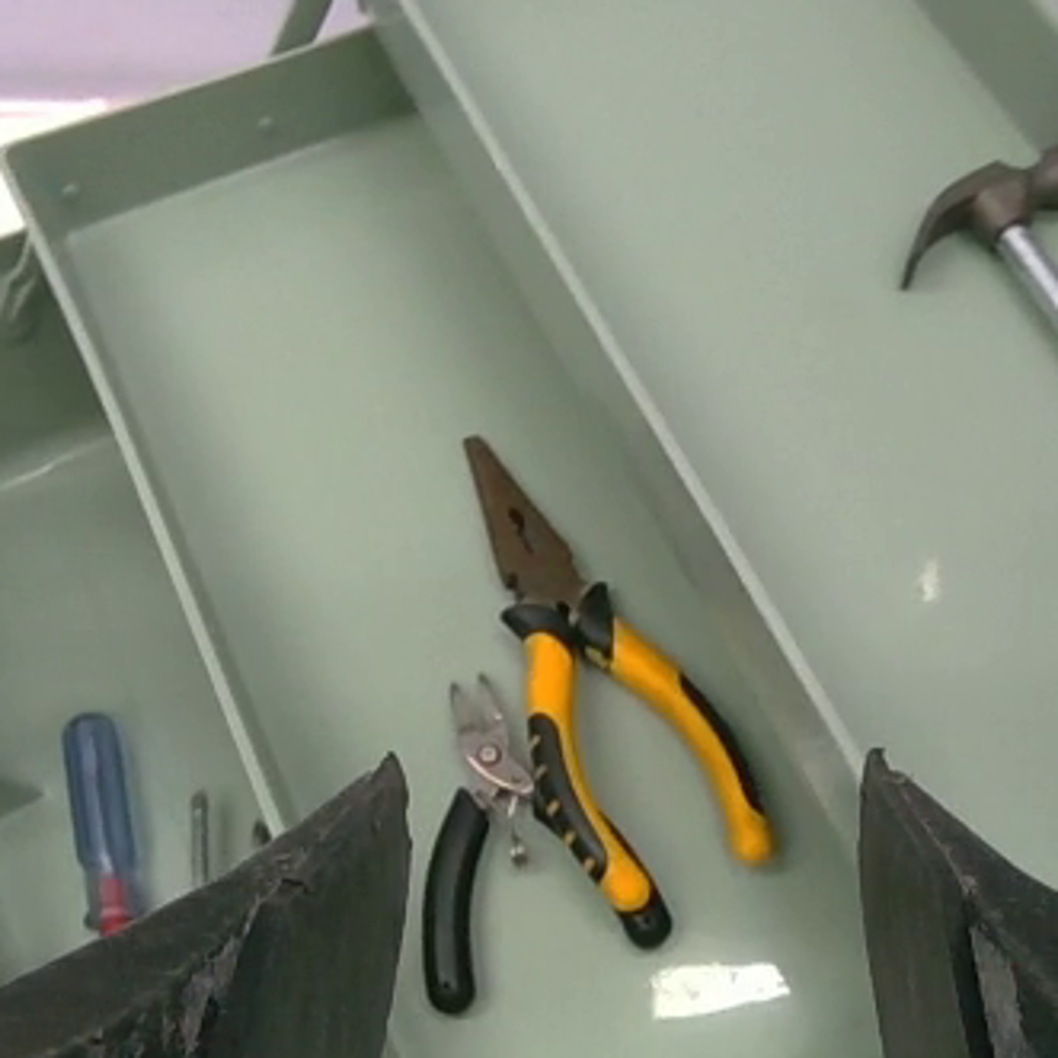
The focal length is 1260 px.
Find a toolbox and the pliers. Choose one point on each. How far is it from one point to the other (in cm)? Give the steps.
Toolbox: pixel (586, 212), depth ≈ 35.8 cm
Pliers: pixel (493, 791), depth ≈ 34.2 cm
Difference across the image ≈ 16.5 cm
Depth difference = 35.8 − 34.2 = 1.6 cm
Distance = √(difference across the image² + depth difference²) = √(16.5² + 1.6²) = 16.6 cm
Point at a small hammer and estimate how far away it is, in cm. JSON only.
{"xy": [998, 199], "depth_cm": 35.0}
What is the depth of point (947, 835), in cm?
11.9
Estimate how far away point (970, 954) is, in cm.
9.3
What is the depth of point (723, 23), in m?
0.385
